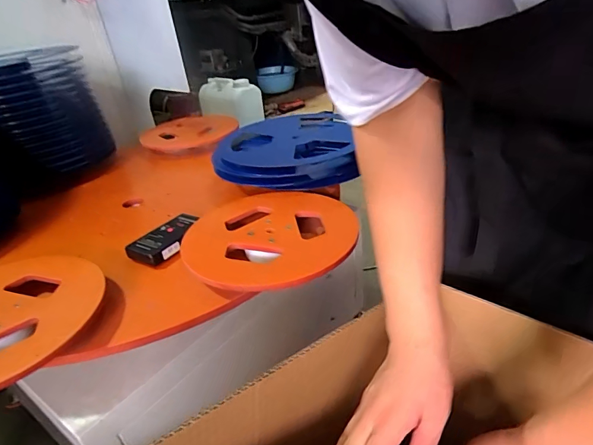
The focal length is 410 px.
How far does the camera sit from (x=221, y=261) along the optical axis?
59.8 cm

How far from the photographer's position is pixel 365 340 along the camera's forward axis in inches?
18.40

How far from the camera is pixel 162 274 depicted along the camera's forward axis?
0.64 metres

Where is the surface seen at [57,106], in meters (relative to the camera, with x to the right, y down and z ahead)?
(-0.521, -0.249, 0.943)

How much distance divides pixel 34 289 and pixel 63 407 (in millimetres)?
189

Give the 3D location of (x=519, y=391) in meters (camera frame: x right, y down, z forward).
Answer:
(0.268, 0.204, 0.477)

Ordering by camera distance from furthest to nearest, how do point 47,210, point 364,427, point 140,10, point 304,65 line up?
point 304,65, point 140,10, point 47,210, point 364,427

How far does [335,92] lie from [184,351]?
1.468 feet

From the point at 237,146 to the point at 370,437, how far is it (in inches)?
25.79

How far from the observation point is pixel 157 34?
1090 millimetres

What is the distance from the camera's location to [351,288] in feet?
3.15

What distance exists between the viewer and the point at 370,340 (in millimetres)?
475

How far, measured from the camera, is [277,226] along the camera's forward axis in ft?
2.20

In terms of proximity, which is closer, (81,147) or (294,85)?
(81,147)

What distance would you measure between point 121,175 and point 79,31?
440 millimetres

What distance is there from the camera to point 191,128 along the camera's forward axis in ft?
3.87

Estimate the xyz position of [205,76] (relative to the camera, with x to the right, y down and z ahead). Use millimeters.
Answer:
(-478, -759, 2263)

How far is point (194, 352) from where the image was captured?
25.01 inches

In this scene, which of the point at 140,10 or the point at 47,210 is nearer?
the point at 47,210

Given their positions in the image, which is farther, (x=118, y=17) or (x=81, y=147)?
(x=118, y=17)

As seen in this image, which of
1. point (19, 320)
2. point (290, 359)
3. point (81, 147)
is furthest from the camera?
point (81, 147)

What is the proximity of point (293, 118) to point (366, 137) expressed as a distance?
24.05 inches

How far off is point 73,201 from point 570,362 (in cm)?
94.3
